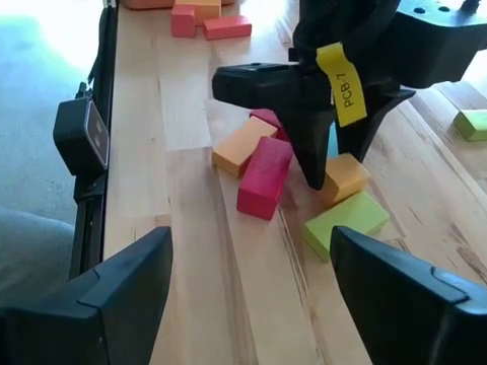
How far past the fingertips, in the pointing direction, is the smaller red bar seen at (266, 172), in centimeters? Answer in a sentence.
To be level with the smaller red bar seen at (266, 172), the gripper must still advance 14.3 cm.

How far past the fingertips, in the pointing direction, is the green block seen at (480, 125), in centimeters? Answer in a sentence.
To be level with the green block seen at (480, 125), the gripper must still advance 21.4 cm.

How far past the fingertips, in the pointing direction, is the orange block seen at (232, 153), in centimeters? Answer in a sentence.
To be level with the orange block seen at (232, 153), the gripper must still advance 17.6 cm.

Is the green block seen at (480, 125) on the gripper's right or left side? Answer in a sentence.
The lateral correction needed for the green block seen at (480, 125) is to the right.

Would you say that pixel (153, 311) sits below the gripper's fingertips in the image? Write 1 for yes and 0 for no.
1.

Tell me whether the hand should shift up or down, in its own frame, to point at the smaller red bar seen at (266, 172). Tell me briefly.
It's down in the gripper's frame.

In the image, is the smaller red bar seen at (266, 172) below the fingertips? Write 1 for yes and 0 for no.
0.

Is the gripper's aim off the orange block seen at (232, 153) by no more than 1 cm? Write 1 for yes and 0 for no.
0

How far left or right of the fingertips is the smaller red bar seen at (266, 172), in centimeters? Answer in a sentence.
Measured sideways from the fingers, the position of the smaller red bar seen at (266, 172) is 2.0 cm to the right.

